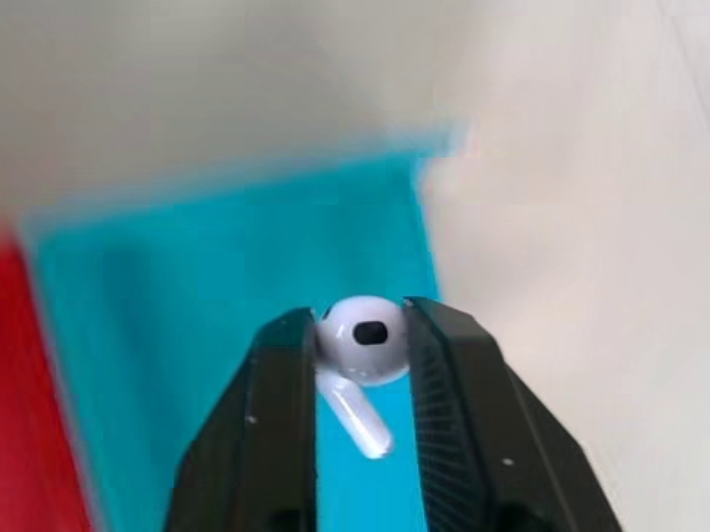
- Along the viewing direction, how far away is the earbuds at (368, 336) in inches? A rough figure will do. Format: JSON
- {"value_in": 4}
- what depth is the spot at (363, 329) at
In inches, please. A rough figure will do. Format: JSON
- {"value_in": 4}
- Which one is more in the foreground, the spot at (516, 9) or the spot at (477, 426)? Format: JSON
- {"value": "spot at (477, 426)"}
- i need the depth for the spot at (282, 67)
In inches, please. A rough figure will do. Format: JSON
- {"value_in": 6}
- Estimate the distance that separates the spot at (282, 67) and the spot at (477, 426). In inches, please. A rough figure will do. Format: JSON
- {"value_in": 4}
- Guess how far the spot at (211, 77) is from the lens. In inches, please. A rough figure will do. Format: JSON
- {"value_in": 5}
